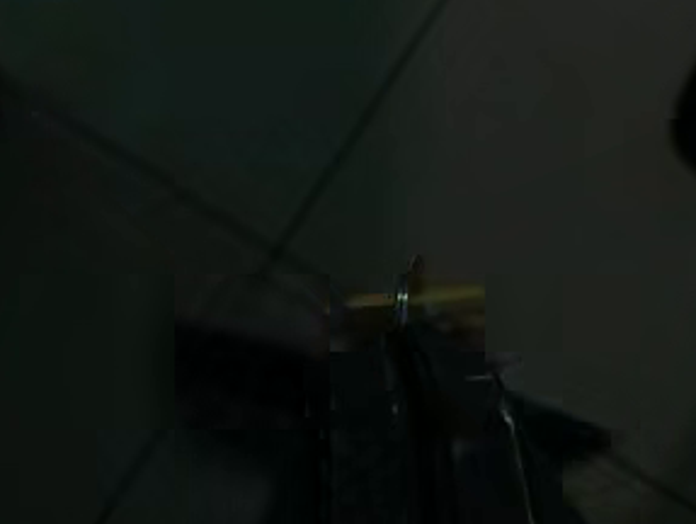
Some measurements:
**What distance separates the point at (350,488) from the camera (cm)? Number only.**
8.2

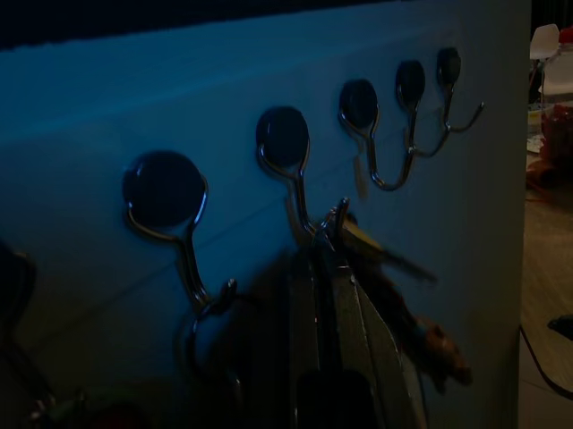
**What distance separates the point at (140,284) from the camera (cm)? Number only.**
8.5

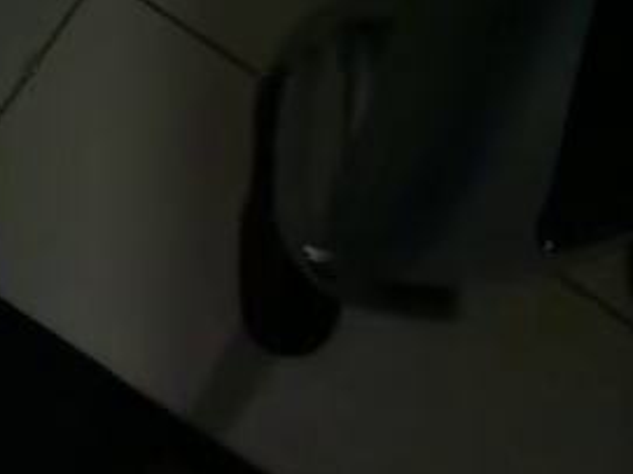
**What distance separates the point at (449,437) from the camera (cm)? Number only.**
65.4

